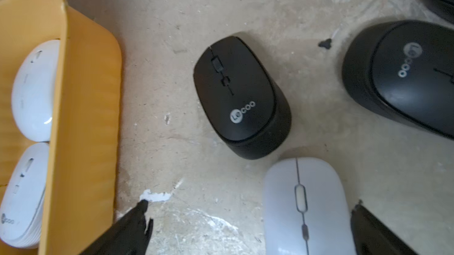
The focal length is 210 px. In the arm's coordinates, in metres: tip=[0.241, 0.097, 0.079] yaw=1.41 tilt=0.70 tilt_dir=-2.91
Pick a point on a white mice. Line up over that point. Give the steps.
White mice: pixel (311, 254)
Where the gripper would land: (269, 190)
Offset right in the picture ≈ 0.027 m
Offset up in the picture ≈ -0.034 m
Picture right, in the arm's axes = (cos(yaw), sin(yaw)) = (cos(1.41), sin(1.41)) = (0.160, 0.987)
Picture up, in the arm's axes = (-sin(yaw), cos(yaw)) = (-0.987, 0.160)
Move = offset right * picture right + offset up * picture up = 0.027 * (0.160, 0.987) + (-0.034) * (-0.987, 0.160) = (0.038, 0.021) m
New position = tip + move = (0.241, 0.097) + (0.038, 0.021) = (0.279, 0.118) m
Distance to move = sqrt(0.038^2 + 0.021^2) = 0.043 m
Lined up to begin with (within 0.02 m)? 0.043 >= 0.02, so no
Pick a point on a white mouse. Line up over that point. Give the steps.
White mouse: pixel (31, 96)
Where the gripper would land: (269, 190)
Offset right in the picture ≈ -0.246 m
Offset up in the picture ≈ 0.073 m
Picture right, in the arm's axes = (cos(yaw), sin(yaw)) = (cos(1.41), sin(1.41)) = (0.160, 0.987)
Picture up, in the arm's axes = (-sin(yaw), cos(yaw)) = (-0.987, 0.160)
Move = offset right * picture right + offset up * picture up = -0.246 * (0.160, 0.987) + 0.073 * (-0.987, 0.160) = (-0.111, -0.231) m
New position = tip + move = (0.241, 0.097) + (-0.111, -0.231) = (0.130, -0.134) m
Distance to move = sqrt((-0.111)^2 + (-0.231)^2) = 0.256 m
Lined up to begin with (within 0.02 m)? 0.256 >= 0.02, so no
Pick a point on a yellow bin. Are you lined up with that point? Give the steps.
Yellow bin: pixel (31, 17)
Where the gripper would land: (269, 190)
Offset right in the picture ≈ -0.243 m
Offset up in the picture ≈ 0.148 m
Picture right, in the arm's axes = (cos(yaw), sin(yaw)) = (cos(1.41), sin(1.41)) = (0.160, 0.987)
Picture up, in the arm's axes = (-sin(yaw), cos(yaw)) = (-0.987, 0.160)
Move = offset right * picture right + offset up * picture up = -0.243 * (0.160, 0.987) + 0.148 * (-0.987, 0.160) = (-0.185, -0.216) m
New position = tip + move = (0.241, 0.097) + (-0.185, -0.216) = (0.056, -0.119) m
Distance to move = sqrt((-0.185)^2 + (-0.216)^2) = 0.284 m
Lined up (within 0.02 m)? 0.284 >= 0.02, so no
